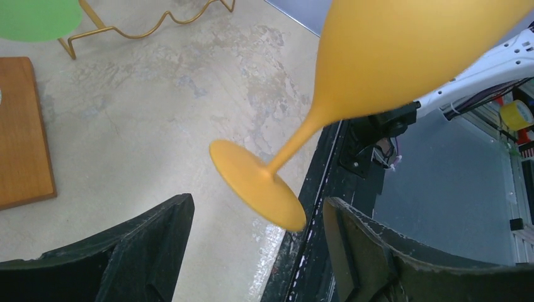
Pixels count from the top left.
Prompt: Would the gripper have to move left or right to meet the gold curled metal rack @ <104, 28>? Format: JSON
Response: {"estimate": "left"}

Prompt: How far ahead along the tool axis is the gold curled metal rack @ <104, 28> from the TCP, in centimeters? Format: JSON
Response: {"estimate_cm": 35}

